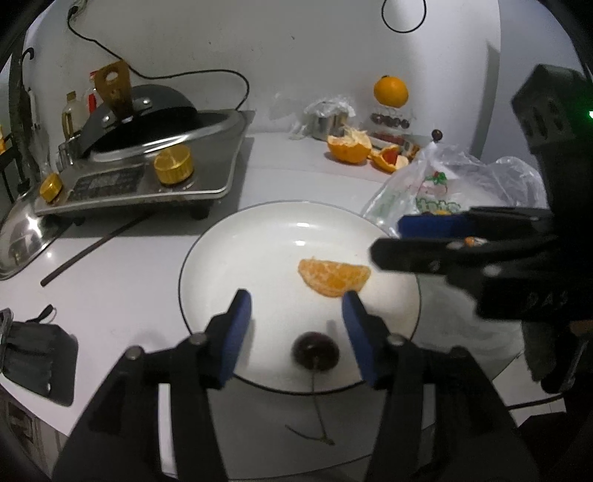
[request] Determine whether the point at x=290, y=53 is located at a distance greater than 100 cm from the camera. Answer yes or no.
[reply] no
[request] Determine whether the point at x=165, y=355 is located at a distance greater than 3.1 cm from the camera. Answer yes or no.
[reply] yes
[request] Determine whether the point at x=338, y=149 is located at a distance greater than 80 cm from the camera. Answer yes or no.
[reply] no
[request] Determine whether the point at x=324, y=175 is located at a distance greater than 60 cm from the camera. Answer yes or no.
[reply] no
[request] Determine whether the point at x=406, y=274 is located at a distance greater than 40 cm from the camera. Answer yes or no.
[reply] no
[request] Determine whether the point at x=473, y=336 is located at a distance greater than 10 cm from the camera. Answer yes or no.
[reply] yes
